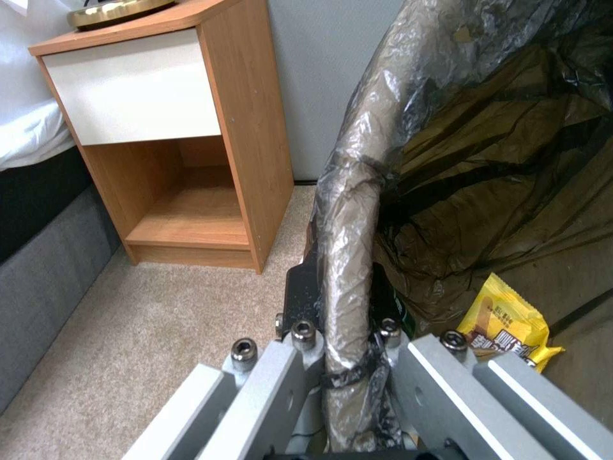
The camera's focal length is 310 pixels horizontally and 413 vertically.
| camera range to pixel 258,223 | 77.5 cm. |
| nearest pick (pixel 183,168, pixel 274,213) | Pixel 274,213. |
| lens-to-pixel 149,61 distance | 57.0 cm. |
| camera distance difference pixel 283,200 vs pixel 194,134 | 28.4 cm. |
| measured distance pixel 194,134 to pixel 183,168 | 48.4 cm. |
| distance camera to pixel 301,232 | 86.6 cm. |
